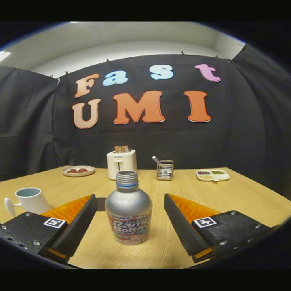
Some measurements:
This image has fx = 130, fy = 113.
Along the optical axis, the point at (95, 121) is offset behind the white cup at (28, 201) by eighty-six centimetres.
Looking at the bottle at (128, 208) and the point at (62, 183), the camera sits closer to the bottle at (128, 208).
The estimated depth of the white toaster at (121, 163) from the camera is sixty-two centimetres.
Between the point at (224, 195) and the small metal holder at (164, 169), the one that lies farther from the camera is the small metal holder at (164, 169).
The distance from the camera to the white divided dish at (213, 175) is fifty-six centimetres.
